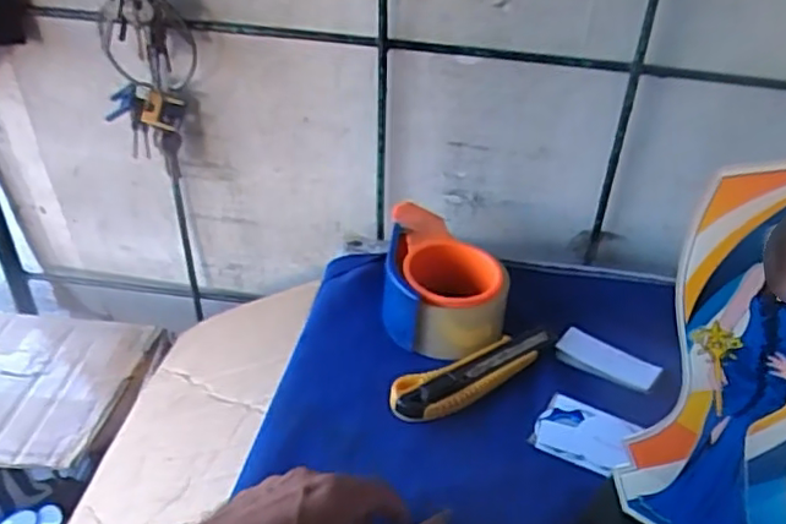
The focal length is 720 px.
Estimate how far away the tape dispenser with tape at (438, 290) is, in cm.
61.9
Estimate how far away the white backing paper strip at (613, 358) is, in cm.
58.3
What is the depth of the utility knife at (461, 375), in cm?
56.2
